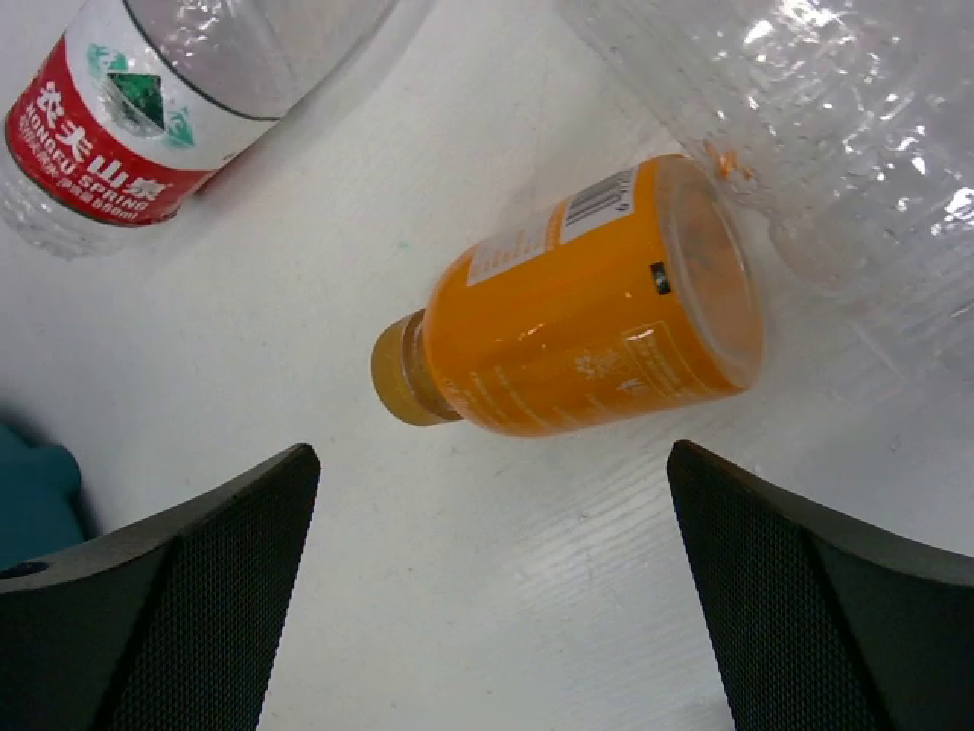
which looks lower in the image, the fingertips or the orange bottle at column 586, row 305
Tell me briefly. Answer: In the image, the fingertips appear lower than the orange bottle at column 586, row 305.
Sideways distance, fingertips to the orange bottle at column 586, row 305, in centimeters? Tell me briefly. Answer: Best guess: 2.1 cm right.
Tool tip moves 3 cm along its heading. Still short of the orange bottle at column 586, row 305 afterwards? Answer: nope
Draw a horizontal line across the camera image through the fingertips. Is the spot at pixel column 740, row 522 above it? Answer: Nope.
